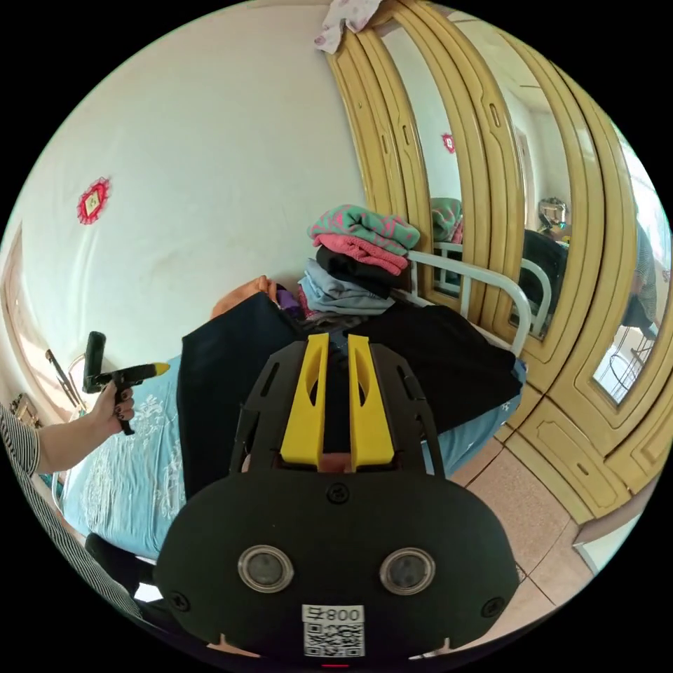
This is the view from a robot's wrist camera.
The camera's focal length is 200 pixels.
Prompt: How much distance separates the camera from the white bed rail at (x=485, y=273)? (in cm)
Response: Roughly 50.5cm

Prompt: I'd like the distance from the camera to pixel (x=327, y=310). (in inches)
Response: Roughly 29.1in

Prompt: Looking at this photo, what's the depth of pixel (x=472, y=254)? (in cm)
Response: Roughly 53.5cm

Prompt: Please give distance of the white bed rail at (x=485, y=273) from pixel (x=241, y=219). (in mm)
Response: Roughly 1100mm

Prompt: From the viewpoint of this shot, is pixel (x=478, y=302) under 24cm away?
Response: Nope

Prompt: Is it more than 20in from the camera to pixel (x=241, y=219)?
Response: Yep

